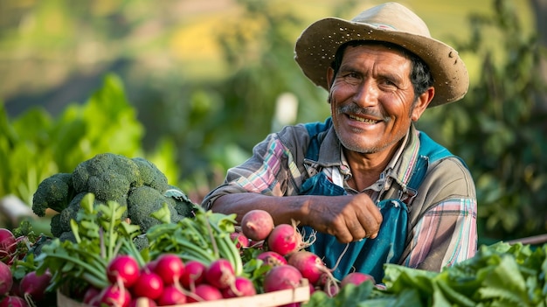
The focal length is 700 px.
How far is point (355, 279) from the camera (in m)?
2.26
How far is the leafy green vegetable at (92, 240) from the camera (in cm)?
208.6
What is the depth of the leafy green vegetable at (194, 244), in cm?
216.8
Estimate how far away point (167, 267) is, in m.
1.95
